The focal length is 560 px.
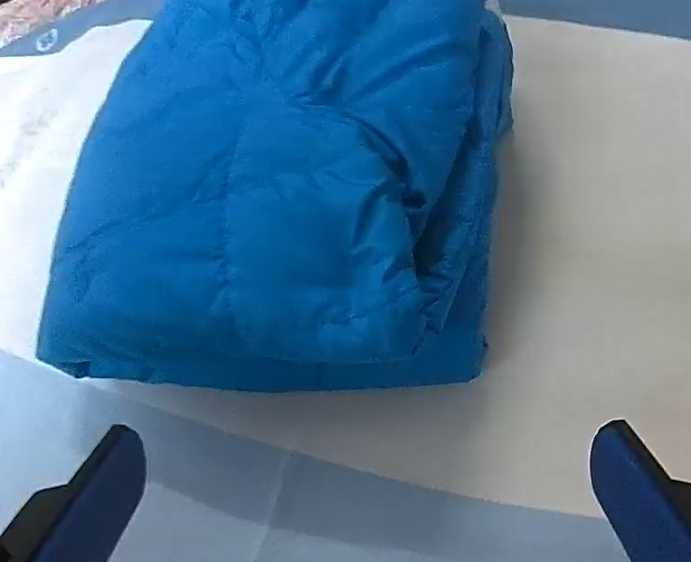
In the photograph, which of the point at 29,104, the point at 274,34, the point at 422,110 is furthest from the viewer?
the point at 29,104

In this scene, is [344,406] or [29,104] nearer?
[344,406]

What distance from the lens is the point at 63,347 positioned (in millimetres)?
263

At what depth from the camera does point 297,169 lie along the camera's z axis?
21.7 cm

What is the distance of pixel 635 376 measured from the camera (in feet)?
0.808

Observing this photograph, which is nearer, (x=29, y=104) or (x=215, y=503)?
(x=215, y=503)

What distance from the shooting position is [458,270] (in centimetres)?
21.7

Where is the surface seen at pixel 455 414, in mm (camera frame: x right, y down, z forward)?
(52, 64, 258)

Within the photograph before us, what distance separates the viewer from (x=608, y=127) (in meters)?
0.326

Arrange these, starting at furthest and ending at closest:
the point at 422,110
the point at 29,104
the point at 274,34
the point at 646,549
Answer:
the point at 29,104 > the point at 274,34 > the point at 422,110 > the point at 646,549

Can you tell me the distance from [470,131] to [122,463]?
194mm

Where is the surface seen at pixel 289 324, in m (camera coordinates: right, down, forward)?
(-0.020, 0.016, 0.202)

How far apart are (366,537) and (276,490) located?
0.050 metres

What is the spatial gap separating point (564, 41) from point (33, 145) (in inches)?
18.85

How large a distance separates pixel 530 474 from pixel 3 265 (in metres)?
0.405

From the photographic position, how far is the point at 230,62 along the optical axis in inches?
10.60

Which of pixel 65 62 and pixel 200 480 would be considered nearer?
pixel 200 480

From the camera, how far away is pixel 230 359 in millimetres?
242

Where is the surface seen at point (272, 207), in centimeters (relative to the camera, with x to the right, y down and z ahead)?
(-2.8, -2.8, 21.3)

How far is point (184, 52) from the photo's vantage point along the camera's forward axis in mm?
295

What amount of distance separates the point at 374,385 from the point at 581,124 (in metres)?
0.218

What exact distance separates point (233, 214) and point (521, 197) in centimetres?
17.5

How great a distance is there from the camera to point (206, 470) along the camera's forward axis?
0.270 metres
